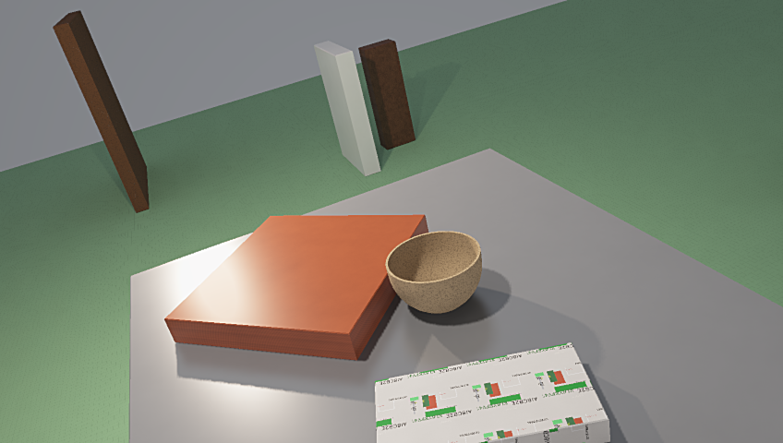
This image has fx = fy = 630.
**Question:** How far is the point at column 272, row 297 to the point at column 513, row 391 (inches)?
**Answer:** around 11.5 in

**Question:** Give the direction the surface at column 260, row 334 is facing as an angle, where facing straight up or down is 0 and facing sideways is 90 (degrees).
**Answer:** around 90°

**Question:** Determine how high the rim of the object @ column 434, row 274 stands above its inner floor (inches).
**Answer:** around 2.0 in

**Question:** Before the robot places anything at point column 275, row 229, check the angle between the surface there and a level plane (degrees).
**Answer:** around 0°

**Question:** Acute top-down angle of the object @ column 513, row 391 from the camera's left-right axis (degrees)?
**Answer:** around 3°

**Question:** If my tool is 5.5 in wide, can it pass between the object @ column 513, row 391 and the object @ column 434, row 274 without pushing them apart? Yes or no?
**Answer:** no

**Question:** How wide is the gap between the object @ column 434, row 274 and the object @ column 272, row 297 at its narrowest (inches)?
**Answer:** around 0.2 in

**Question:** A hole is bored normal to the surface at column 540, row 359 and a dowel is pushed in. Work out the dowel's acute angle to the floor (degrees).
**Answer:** around 90°

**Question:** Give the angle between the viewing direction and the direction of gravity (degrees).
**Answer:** around 63°

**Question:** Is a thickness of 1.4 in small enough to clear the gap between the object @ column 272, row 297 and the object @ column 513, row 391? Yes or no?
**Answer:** yes

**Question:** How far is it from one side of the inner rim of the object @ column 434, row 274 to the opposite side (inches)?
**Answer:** around 3.7 in

